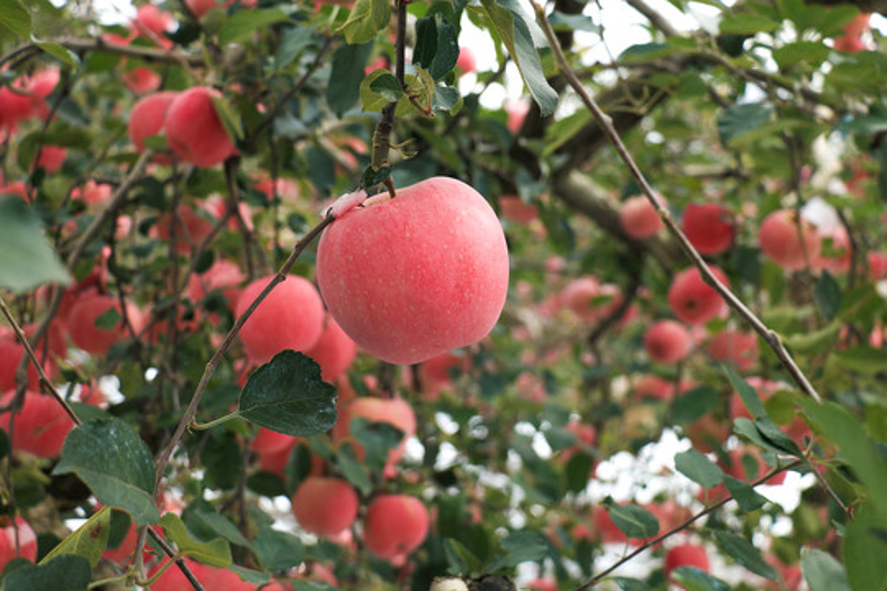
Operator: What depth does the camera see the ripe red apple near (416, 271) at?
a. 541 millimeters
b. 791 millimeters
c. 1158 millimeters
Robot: a. 541 millimeters
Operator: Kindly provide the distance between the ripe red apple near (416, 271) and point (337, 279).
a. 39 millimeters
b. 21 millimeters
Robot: a. 39 millimeters
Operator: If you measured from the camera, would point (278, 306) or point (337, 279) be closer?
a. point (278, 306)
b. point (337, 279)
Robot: b. point (337, 279)
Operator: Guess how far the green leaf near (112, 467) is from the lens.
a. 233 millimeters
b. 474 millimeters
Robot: b. 474 millimeters
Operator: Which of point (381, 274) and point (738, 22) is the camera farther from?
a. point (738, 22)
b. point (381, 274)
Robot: a. point (738, 22)
